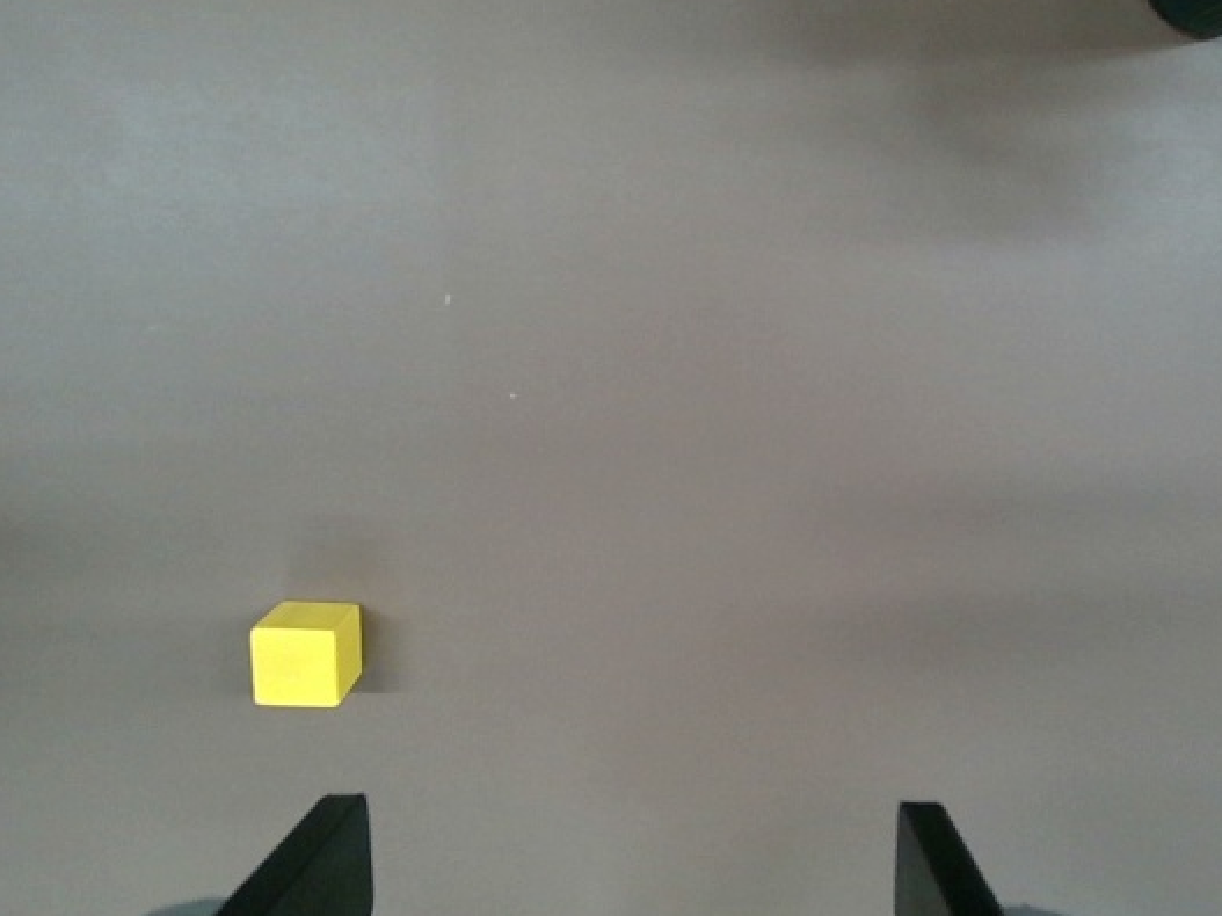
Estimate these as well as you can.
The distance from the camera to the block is 20.8 in.
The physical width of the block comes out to 2.5 in.
